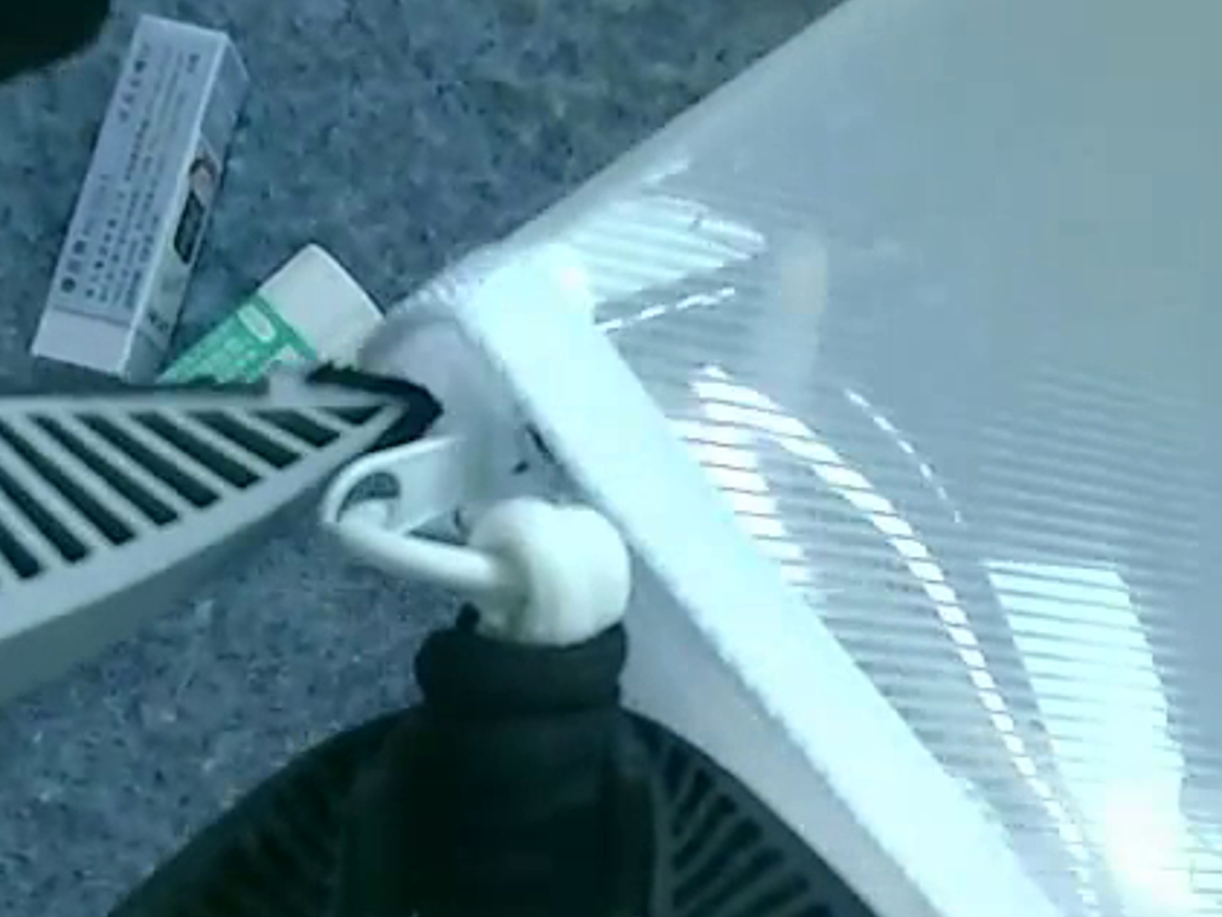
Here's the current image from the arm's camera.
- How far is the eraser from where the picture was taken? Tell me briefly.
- Around 0.215 m.
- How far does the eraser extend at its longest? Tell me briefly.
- 0.061 m.
